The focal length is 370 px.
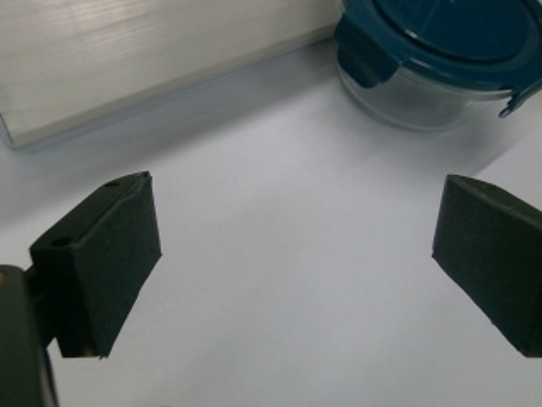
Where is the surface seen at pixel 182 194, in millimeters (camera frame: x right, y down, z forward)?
(-54, -6, 224)

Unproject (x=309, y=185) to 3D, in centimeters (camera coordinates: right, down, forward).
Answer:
(2.5, -1.2, 24.1)

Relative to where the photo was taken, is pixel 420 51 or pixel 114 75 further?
pixel 114 75

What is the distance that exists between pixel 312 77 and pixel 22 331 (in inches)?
10.67

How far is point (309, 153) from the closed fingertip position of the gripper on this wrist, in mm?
150

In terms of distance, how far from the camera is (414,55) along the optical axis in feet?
0.691

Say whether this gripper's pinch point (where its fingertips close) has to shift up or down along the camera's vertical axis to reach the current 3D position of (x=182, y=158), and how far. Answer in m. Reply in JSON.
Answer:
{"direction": "up", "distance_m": 0.024}

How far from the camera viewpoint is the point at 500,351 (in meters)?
0.207

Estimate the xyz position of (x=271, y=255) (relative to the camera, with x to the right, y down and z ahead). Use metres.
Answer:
(0.001, 0.030, 0.214)

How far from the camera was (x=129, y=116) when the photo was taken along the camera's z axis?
24.6 cm

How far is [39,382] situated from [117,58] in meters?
0.245

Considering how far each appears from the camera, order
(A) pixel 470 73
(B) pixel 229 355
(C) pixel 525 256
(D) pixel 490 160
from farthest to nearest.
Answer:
(D) pixel 490 160
(A) pixel 470 73
(B) pixel 229 355
(C) pixel 525 256

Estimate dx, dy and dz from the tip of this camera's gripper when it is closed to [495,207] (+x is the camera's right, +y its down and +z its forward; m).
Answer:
(0.047, 0.006, -0.023)

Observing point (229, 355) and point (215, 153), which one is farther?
point (215, 153)

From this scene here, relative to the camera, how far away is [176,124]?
0.813 feet

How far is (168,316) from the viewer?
189mm

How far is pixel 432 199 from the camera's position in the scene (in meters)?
0.251

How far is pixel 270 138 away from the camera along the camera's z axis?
25.4 centimetres

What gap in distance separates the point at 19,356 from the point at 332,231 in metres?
0.191

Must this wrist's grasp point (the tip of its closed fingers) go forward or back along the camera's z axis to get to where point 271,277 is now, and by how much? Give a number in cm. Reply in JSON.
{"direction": "forward", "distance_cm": 10.0}

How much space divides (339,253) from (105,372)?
138mm

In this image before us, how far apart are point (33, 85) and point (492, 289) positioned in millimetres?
264

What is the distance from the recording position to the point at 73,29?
0.839ft

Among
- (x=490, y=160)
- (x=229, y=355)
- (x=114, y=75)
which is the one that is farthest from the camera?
(x=490, y=160)

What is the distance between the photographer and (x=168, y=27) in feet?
0.883

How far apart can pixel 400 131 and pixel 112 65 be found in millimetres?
210

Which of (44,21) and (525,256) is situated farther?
(44,21)
